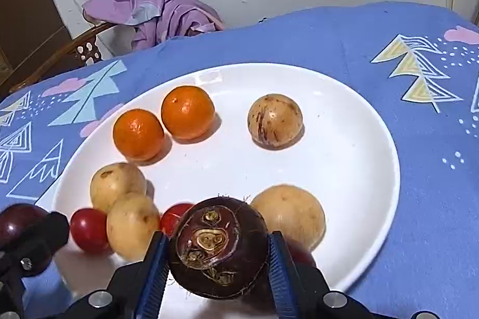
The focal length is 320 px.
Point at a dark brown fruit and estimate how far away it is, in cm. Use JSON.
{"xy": [218, 251], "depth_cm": 10.8}
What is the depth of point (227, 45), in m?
0.405
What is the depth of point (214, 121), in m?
0.293
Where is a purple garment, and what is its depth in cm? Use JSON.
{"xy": [155, 5], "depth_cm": 88.4}
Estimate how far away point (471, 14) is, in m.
0.944
